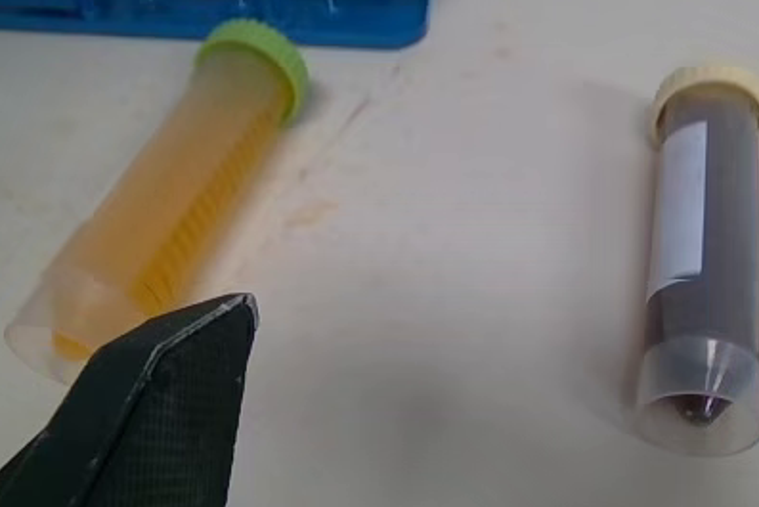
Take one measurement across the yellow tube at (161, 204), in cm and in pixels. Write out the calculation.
Real span ≈ 3.0 cm
Endpoints: (121, 176), (215, 242)
Apparent span = √((215 - 121)² + (242 - 176)²) = 115 px
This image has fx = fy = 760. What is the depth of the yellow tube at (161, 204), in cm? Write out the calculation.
Depth = focal length · real span / apparent span = 760 · 3.0 / 115 = 19.8 cm
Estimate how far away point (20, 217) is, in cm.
21.9
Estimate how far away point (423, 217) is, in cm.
22.8
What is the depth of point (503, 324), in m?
0.20
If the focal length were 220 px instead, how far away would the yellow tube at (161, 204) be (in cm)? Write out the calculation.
Depth = focal length · real span / apparent span = 220 · 3.0 / 115 = 5.7 cm
